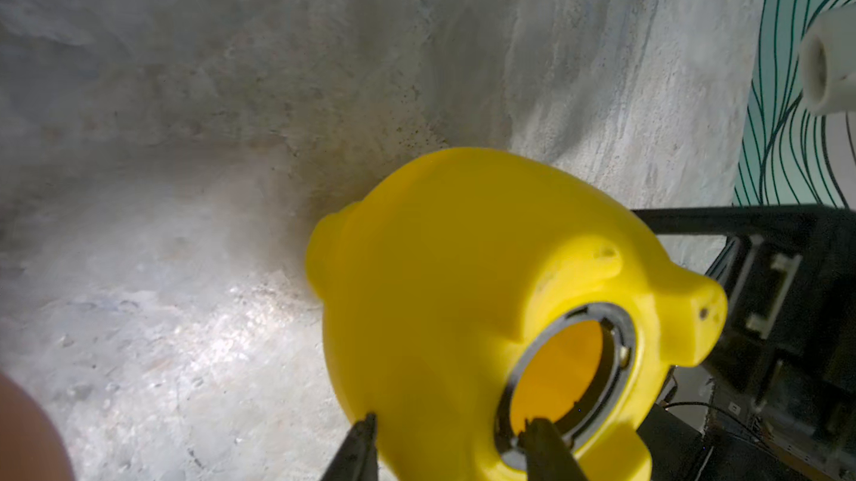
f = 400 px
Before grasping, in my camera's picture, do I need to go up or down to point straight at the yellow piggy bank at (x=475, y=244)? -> up
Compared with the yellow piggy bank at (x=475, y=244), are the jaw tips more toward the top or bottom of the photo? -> bottom
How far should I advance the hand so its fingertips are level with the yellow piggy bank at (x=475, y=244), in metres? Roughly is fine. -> 0.02
